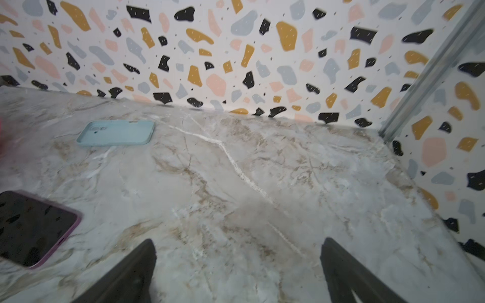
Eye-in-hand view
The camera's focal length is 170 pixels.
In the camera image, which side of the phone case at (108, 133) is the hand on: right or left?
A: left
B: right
B
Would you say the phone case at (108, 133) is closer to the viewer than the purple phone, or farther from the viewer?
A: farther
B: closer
A
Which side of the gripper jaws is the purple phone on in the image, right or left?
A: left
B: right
A
